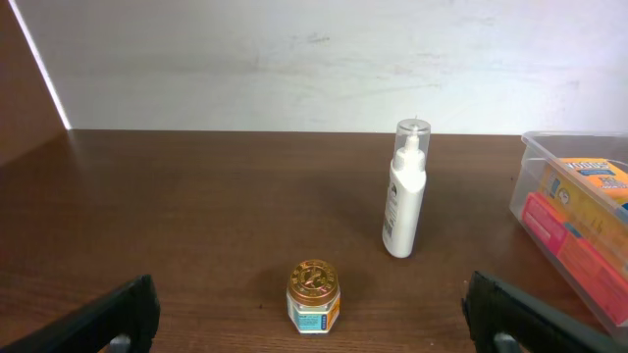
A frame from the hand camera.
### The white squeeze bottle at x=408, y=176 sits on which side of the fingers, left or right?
Right

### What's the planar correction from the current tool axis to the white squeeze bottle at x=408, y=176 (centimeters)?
8.6 centimeters right, then 5.8 centimeters down

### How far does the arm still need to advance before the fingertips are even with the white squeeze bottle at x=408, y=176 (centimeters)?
19.6 centimeters

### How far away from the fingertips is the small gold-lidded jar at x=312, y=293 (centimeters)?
16.3 centimeters

